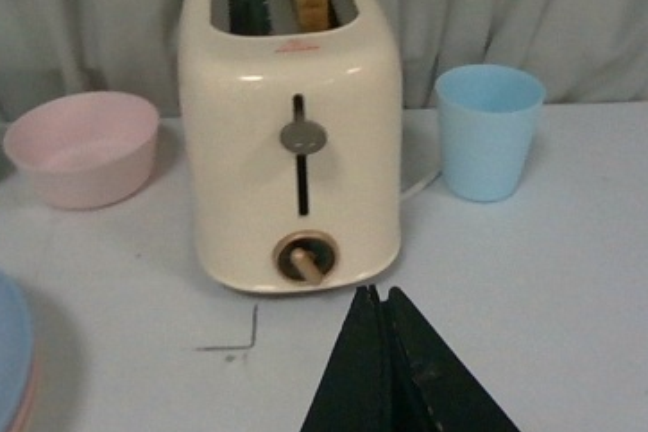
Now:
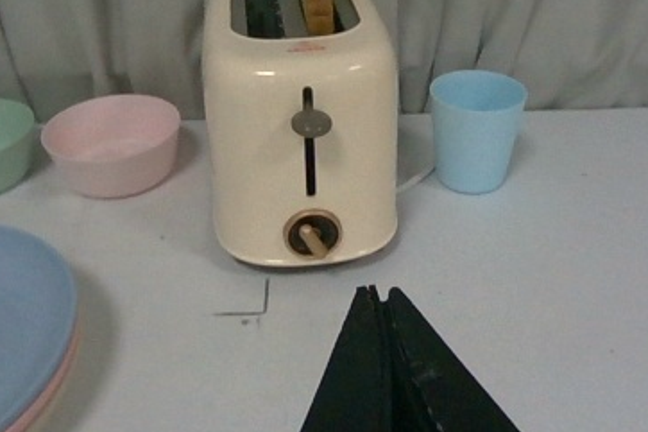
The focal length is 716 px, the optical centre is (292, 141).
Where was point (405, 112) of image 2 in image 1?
[407, 109]
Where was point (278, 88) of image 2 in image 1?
[265, 95]
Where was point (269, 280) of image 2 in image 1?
[257, 308]
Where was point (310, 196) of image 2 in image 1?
[303, 216]
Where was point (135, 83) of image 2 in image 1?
[109, 76]
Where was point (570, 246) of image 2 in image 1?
[593, 263]
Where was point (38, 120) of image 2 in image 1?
[3, 120]
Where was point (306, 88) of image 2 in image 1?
[297, 95]
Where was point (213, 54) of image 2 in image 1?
[192, 55]
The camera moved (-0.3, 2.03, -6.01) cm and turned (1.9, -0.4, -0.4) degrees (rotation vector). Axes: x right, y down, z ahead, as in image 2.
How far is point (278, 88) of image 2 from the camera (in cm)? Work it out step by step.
Same point in image 1: (265, 95)
Lens distortion: small
Corrected for the turn = (265, 95) rotated by (-1.9, 0.4, 0.4) degrees = (270, 119)
Parallax in y = 119 - 88 = 31 px
Pixels from centre = 119 - 141 = -22 px
Depth = (focal length * move down - pixels from centre * move ahead) / parallax = (716 * 2.03 - (-22) * (-6.01)) / 31 = (1453.48 - 132.22) / 31 = 1321.26 / 31 = 42.6 cm
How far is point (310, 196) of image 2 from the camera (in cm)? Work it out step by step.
Same point in image 1: (303, 216)
Lens distortion: small
Corrected for the turn = (303, 216) rotated by (-1.9, 0.4, 0.4) degrees = (307, 240)
Parallax in y = 240 - 196 = 44 px
Pixels from centre = 240 - 141 = 99 px
Depth = (focal length * move down - pixels from centre * move ahead) / parallax = (716 * 2.03 - 99 * (-6.01)) / 44 = (1453.48 - (-594.99)) / 44 = 2048.47 / 44 = 46.6 cm
